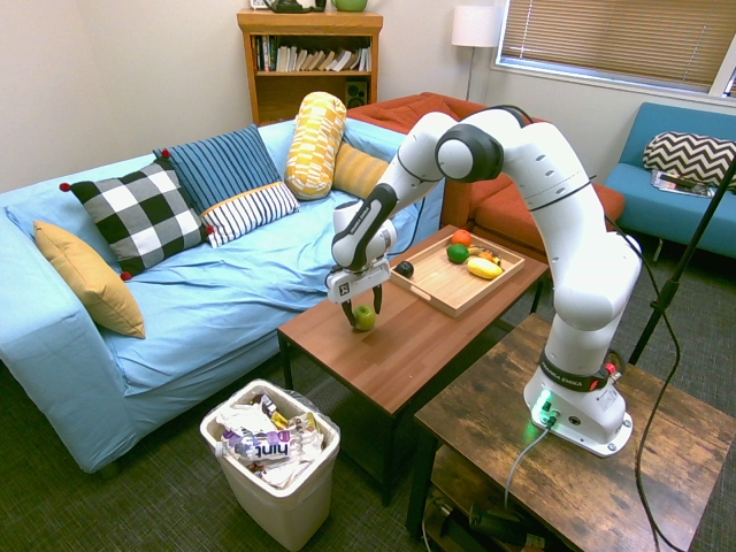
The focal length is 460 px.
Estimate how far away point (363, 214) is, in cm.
100.4
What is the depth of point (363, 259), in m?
1.07
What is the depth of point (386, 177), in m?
0.97
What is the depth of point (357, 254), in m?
1.05
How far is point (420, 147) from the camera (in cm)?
89.9
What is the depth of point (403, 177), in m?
0.95
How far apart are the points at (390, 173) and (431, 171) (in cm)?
9.2
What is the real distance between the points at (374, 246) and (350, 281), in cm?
18.4
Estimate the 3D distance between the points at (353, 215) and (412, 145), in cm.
29.0
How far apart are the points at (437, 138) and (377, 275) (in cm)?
50.2
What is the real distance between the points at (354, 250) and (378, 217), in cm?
10.8
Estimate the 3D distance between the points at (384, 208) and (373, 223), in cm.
4.6
